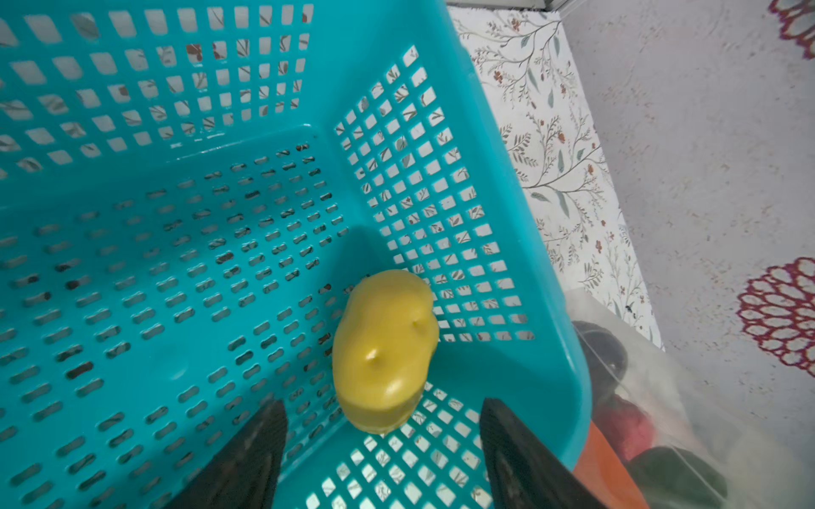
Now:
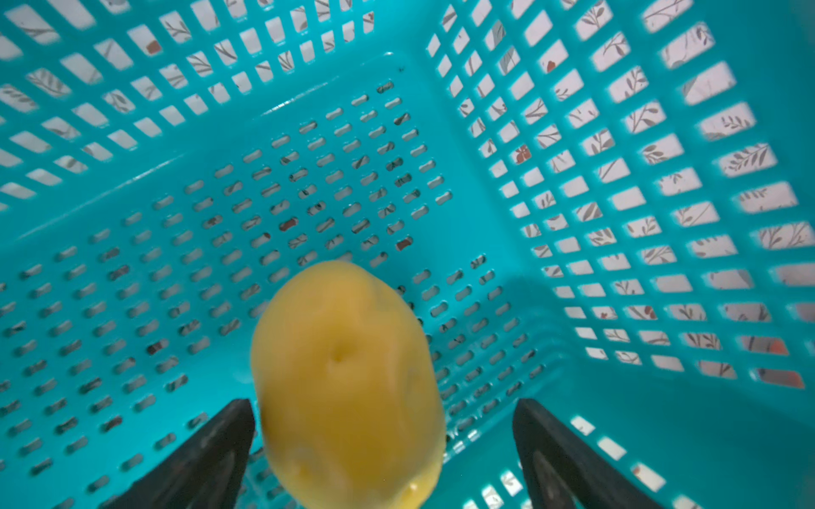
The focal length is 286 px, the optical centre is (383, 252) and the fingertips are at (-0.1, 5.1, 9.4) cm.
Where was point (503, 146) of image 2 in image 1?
[382, 203]
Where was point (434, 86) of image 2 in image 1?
[338, 153]
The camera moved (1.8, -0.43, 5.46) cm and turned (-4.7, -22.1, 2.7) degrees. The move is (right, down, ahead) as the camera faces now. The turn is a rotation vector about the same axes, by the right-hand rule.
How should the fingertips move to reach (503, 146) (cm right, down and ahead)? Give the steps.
Match in image 1: (382, 203)
Lens distortion: small
Without the rotation = (382, 203) rotated by (4.7, 22.1, -2.7) degrees = (496, 171)
Parallax in y = 171 - 146 = 25 px
Pixels from centre = 171 - 252 = -81 px
Depth = (focal length * move down - pixels from centre * move ahead) / parallax = (286 * (-0.43) - (-81) * 5.46) / 25 = (-122.98 - (-442.26)) / 25 = 319.28 / 25 = 12.8 cm
Right of the camera ≈ 5.4 cm
Down from the camera ≈ -4.5 cm
From the fingertips = (right, down, depth) - fingertips = (5.4, -4.5, 12.8) - (-0.1, 5.1, 9.4) = (5.5, -9.6, 3.4) cm
Between the fingers? no
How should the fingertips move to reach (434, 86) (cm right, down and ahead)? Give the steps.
Match in image 1: (338, 153)
Lens distortion: small
Without the rotation = (338, 153) rotated by (4.7, 22.1, -2.7) degrees = (445, 124)
Parallax in y = 124 - 86 = 38 px
Pixels from centre = 124 - 252 = -128 px
Depth = (focal length * move down - pixels from centre * move ahead) / parallax = (286 * (-0.43) - (-128) * 5.46) / 38 = (-122.98 - (-698.88)) / 38 = 575.9 / 38 = 15.2 cm
Right of the camera ≈ 2.7 cm
Down from the camera ≈ -8.3 cm
From the fingertips = (right, down, depth) - fingertips = (2.7, -8.3, 15.2) - (-0.1, 5.1, 9.4) = (2.8, -13.4, 5.8) cm
Between the fingers? no
